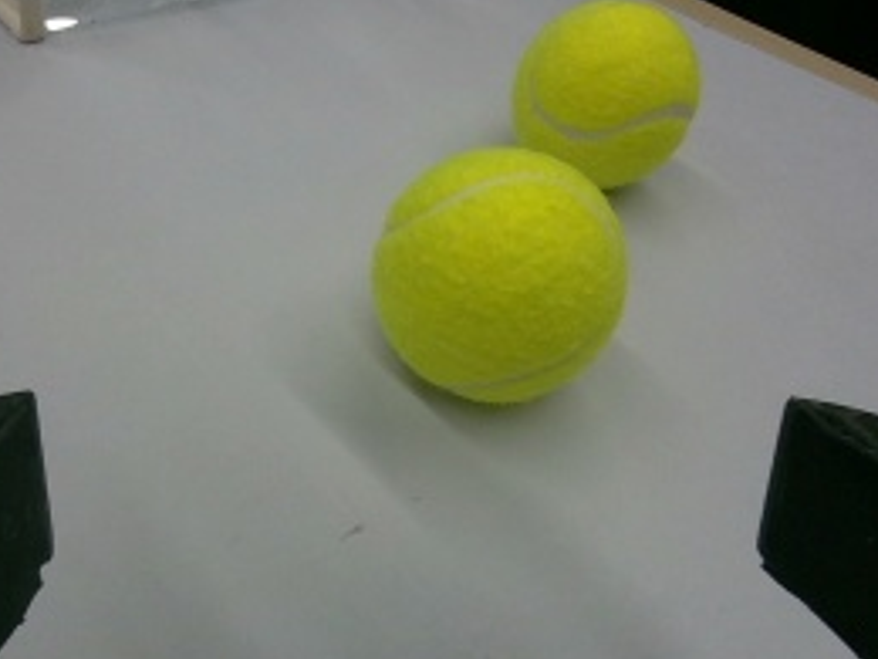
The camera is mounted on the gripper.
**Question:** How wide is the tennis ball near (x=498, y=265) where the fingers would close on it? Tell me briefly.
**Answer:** Looks like 6.2 cm.

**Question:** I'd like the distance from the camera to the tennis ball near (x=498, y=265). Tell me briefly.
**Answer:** Somewhere near 16.6 cm.

